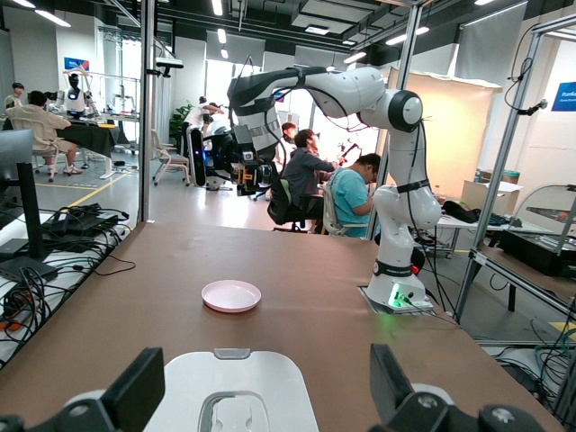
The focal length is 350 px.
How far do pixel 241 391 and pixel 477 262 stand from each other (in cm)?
178.4

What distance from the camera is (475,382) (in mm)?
862

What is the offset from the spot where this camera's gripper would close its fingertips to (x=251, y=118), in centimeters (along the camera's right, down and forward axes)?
(-7.5, -28.3, 59.3)

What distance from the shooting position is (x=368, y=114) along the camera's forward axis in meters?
0.910

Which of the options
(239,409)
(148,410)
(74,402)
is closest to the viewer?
(74,402)

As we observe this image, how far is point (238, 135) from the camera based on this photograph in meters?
0.760

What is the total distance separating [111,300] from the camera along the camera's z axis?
1.007 meters

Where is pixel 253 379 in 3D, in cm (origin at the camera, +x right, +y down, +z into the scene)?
(-6.2, 26.2, 57.1)

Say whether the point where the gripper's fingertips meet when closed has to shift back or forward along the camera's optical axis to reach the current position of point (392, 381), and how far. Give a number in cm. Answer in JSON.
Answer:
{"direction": "back", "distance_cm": 4.7}

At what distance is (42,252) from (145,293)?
454mm

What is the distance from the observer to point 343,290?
1261mm

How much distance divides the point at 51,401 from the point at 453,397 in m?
0.843

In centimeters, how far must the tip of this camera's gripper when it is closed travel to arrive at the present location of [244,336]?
80.8

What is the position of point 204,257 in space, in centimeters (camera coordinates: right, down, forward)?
(-34.1, 15.0, 138.2)

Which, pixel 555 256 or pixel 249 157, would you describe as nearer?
pixel 249 157

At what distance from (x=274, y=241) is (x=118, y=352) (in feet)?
3.106

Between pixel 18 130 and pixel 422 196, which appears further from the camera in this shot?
pixel 18 130

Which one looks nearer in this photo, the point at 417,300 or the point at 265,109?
the point at 265,109

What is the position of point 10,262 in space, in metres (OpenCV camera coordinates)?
(-0.881, 0.134, 1.086)

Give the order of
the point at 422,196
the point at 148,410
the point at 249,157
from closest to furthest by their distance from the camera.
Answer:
the point at 148,410, the point at 249,157, the point at 422,196

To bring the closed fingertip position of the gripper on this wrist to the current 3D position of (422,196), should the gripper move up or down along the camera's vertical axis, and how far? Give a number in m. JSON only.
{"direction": "up", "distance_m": 0.130}

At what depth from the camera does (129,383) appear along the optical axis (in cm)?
11.9

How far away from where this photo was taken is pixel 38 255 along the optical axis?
3.911ft

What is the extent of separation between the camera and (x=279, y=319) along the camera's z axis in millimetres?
1024

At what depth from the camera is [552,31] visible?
1462 millimetres

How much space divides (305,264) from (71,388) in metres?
0.920

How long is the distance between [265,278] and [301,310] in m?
0.235
